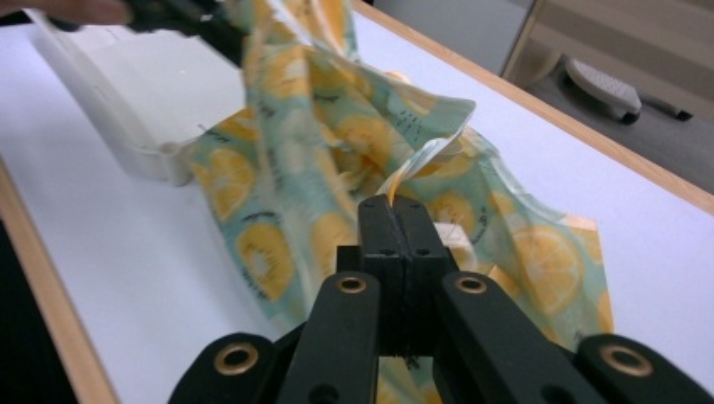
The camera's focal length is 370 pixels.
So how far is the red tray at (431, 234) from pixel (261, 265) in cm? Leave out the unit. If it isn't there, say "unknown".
unknown
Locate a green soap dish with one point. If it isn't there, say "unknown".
unknown
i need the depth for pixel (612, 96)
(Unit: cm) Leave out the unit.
162.5
